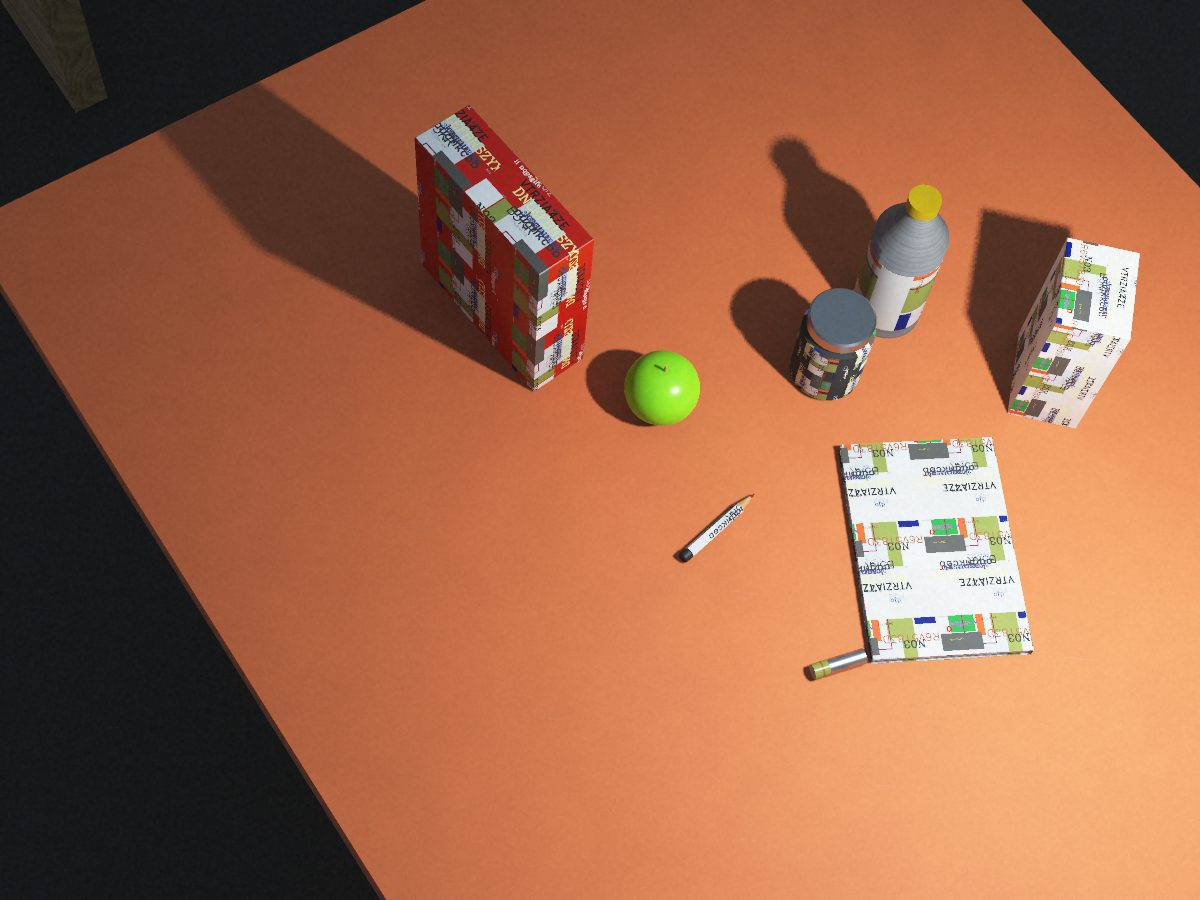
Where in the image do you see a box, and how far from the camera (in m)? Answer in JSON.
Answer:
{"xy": [1074, 332], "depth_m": 1.638}

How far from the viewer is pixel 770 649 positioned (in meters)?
1.665

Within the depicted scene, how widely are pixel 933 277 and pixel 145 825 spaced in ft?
3.905

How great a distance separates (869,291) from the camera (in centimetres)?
176.4

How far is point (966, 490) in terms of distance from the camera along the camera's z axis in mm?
1733

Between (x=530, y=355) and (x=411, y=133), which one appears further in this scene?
(x=411, y=133)

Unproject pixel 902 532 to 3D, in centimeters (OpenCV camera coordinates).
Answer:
(27.6, 7.5, 171.1)

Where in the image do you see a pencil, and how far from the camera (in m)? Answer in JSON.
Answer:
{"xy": [714, 529], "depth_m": 1.703}

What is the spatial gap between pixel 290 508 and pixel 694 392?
1.257 feet

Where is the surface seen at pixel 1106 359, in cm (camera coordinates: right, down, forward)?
(45.0, -8.0, 166.5)

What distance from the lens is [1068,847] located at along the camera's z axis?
1599 millimetres

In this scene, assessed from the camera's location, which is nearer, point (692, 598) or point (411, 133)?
point (692, 598)

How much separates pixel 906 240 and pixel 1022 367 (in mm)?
179

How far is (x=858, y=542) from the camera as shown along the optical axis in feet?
5.590

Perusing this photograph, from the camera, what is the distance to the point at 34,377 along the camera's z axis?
254.2cm

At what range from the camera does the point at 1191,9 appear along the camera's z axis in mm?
2940

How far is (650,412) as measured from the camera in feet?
5.632

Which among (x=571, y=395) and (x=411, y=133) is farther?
(x=411, y=133)

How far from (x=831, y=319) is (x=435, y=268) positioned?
1.260ft
